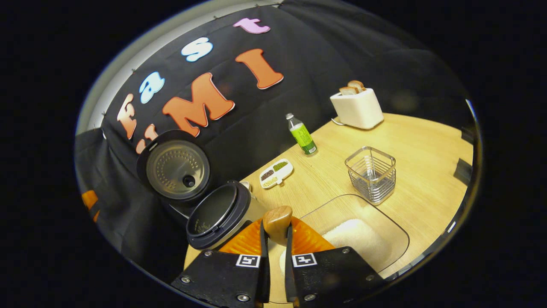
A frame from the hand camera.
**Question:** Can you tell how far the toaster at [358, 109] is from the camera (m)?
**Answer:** 0.415m

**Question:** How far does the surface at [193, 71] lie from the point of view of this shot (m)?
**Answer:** 0.529m

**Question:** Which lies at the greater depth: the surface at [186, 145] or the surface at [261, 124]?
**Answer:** the surface at [261, 124]

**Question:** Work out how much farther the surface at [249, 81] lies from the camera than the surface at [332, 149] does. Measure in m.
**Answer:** 0.095m

